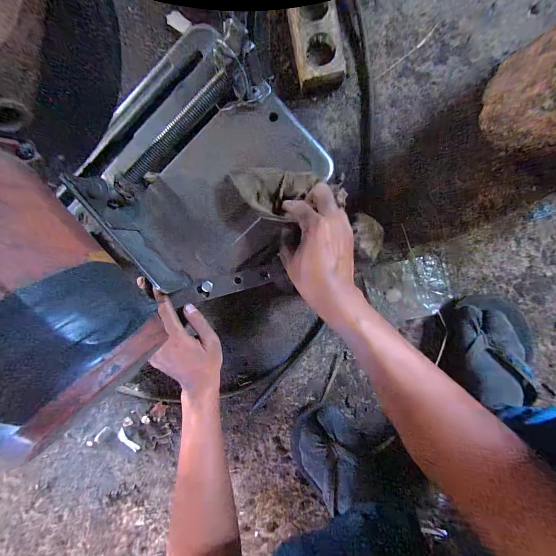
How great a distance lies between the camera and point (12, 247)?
0.406 ft

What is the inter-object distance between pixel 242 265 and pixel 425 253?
0.266 metres

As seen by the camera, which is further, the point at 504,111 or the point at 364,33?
the point at 364,33

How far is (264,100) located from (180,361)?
344mm

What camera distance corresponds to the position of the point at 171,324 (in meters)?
0.359

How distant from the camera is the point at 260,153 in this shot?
1.170 feet

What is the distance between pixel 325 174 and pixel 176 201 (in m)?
0.194

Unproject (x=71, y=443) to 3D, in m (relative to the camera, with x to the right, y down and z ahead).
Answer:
(-0.353, 0.283, 0.477)

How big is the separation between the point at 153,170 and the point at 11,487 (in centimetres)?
60.8

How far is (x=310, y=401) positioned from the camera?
1.453 feet

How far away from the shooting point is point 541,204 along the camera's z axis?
39.1 cm

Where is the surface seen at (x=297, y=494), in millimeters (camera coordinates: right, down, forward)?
(33, 358, 463)

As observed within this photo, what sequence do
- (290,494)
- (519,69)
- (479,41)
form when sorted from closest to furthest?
1. (519,69)
2. (479,41)
3. (290,494)

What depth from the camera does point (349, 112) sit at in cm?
39.9

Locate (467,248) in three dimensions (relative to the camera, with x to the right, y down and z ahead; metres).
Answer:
(0.277, -0.044, 0.408)

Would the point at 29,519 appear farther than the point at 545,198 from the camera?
Yes

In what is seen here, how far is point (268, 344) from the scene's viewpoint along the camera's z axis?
443 mm

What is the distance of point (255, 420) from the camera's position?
17.91 inches

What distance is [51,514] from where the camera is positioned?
19.54 inches

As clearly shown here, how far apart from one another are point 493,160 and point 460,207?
2.70 inches

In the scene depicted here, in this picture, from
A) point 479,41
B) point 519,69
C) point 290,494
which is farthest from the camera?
point 290,494

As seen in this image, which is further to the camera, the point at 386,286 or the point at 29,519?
the point at 29,519

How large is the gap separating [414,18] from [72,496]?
3.040 feet
